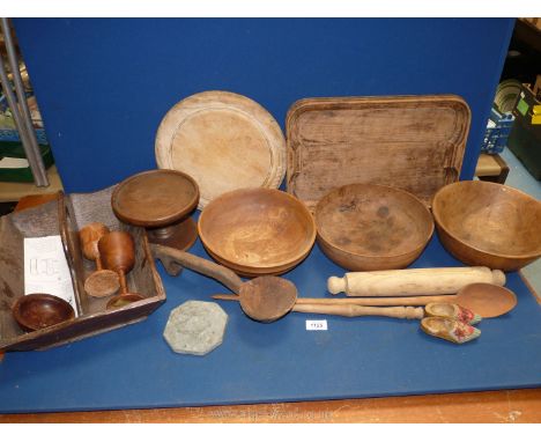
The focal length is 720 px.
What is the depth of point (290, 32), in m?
1.575
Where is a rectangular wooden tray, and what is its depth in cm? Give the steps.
Position in the image: (376, 144)
Edge pixels: (288, 150), (466, 137)
Span in the image = sqrt((466 - 288)^2 + (150 - 137)^2) = 178 px
Actual span ≈ 42.1 cm
Distance = focal length * actual span / span in the image = 720 * 42.1 / 178 = 170.3 cm
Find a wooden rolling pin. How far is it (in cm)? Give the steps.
Position in the image: (413, 281)
Edge pixels: (327, 286), (503, 277)
Span in the image = sqrt((503 - 327)^2 + (286 - 277)^2) = 176 px
Actual span ≈ 38.0 cm
Distance = focal length * actual span / span in the image = 720 * 38.0 / 176 = 155.5 cm
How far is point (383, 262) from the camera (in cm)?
156.2
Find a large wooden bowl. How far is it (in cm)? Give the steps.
Position in the image: (257, 230)
Edge pixels: (198, 226), (315, 235)
Span in the image = sqrt((315 - 198)^2 + (235 - 226)^2) = 117 px
Actual span ≈ 26.9 cm
Distance = focal length * actual span / span in the image = 720 * 26.9 / 117 = 165.5 cm
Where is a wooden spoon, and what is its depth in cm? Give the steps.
Position in the image: (467, 299)
Edge pixels: (215, 299), (516, 299)
Span in the image = 516 - 215 = 301 px
Actual span ≈ 64.8 cm
Distance = focal length * actual span / span in the image = 720 * 64.8 / 301 = 155.0 cm
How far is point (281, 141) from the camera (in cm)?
169.6
